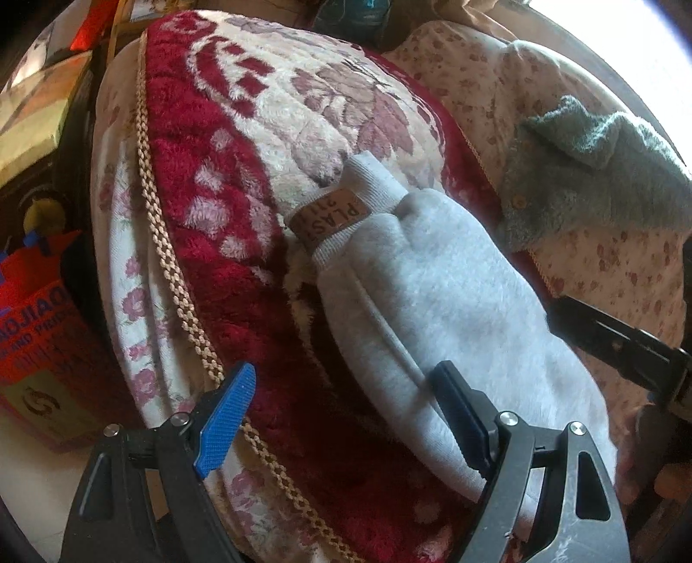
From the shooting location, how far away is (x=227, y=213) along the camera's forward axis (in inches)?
6.32

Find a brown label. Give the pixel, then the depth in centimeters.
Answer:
[333, 219], 15.5 centimeters

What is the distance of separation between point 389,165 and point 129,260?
0.884 ft

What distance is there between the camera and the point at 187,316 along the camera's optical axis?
0.13 meters

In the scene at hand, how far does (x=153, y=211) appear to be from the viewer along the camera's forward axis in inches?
5.02

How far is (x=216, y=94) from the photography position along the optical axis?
139 mm

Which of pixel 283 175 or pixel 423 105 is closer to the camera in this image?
pixel 283 175

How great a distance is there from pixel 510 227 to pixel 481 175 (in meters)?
0.11

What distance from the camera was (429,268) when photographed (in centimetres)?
12.7

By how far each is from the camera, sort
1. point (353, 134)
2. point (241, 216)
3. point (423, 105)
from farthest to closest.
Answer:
point (423, 105)
point (353, 134)
point (241, 216)

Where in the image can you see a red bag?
(39, 329)

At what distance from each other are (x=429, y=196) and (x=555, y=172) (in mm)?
421

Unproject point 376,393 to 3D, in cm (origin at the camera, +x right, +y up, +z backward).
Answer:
(1.4, -4.6, -11.4)

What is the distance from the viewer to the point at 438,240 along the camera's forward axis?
0.13m

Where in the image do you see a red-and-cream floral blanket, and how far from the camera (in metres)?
[242,143], 0.158 metres

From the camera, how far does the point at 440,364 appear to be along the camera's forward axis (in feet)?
0.36

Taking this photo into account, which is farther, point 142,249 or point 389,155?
point 389,155

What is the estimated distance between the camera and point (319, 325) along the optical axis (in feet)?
0.53

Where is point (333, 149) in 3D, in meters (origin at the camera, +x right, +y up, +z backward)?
(-0.010, 0.128, -0.215)

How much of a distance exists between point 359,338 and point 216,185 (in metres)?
0.13

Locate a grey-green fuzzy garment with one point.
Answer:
(597, 173)
